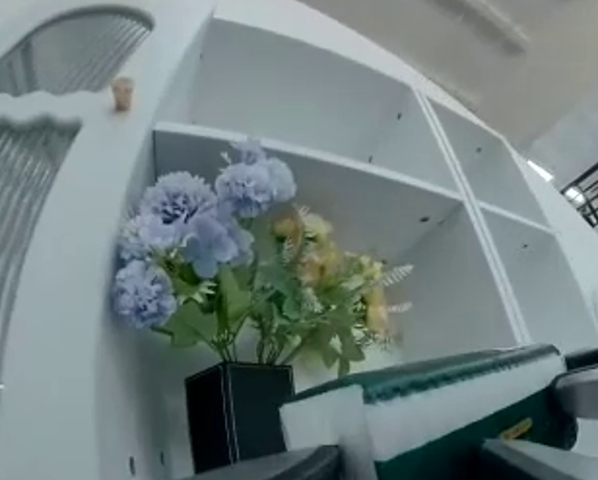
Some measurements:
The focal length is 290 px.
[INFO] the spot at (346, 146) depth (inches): 27.4
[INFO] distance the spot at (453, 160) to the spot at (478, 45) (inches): 230.6
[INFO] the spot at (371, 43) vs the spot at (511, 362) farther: spot at (371, 43)
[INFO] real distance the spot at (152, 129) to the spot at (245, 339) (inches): 8.8
